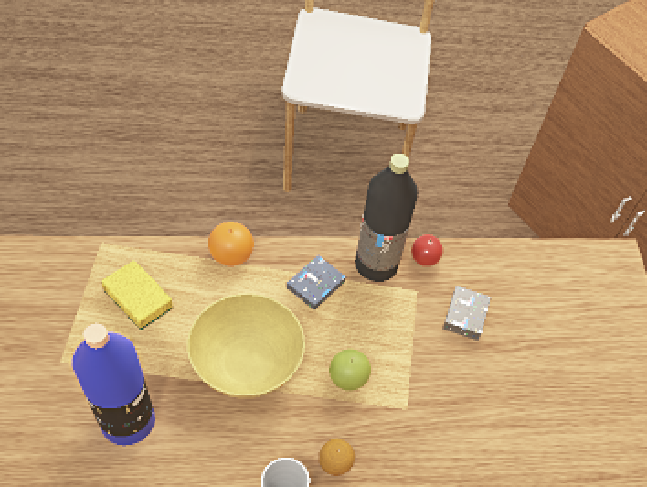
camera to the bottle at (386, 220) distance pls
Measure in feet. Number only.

4.6

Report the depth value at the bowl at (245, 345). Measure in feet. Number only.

4.8

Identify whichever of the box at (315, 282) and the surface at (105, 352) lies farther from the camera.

box at (315, 282)

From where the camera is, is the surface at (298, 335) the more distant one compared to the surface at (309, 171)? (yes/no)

no

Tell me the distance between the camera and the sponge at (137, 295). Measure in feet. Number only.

4.8

